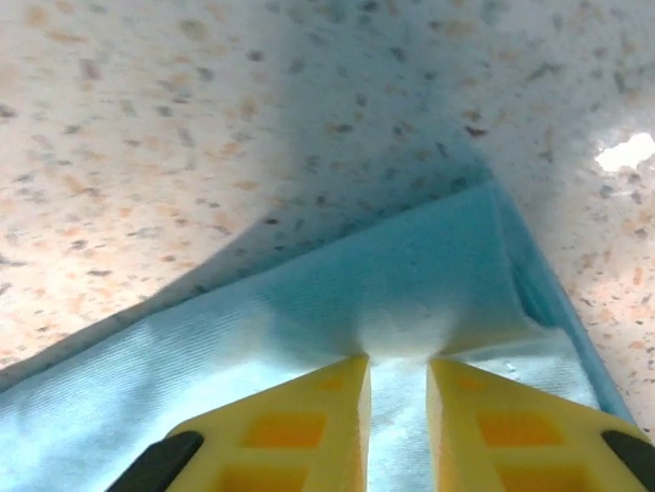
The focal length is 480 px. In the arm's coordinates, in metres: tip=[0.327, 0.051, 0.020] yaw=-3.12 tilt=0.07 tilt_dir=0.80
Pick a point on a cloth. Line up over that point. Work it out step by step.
Cloth: at (442, 279)
Going straight down, the gripper lands at: (399, 361)
Gap right in the image ≈ 0.008 m
Gap up in the image ≈ 0.021 m
Image right, in the arm's axes = (cos(yaw), sin(yaw)) = (cos(-3.12), sin(-3.12)) = (-1.000, -0.022)
Image up, in the arm's axes = (-sin(yaw), cos(yaw)) = (0.022, -1.000)
Move = gap right × image right + gap up × image up = 0.008 × (-1.000, -0.022) + 0.021 × (0.022, -1.000) = (-0.008, -0.021) m
Goal = tip + move = (0.327, 0.051) + (-0.008, -0.021) = (0.319, 0.030) m
Length of the move = √((-0.008)² + (-0.021)²) = 0.022 m
Lined up before the move (within 0.02 m)? 0.022 ≥ 0.02, so no
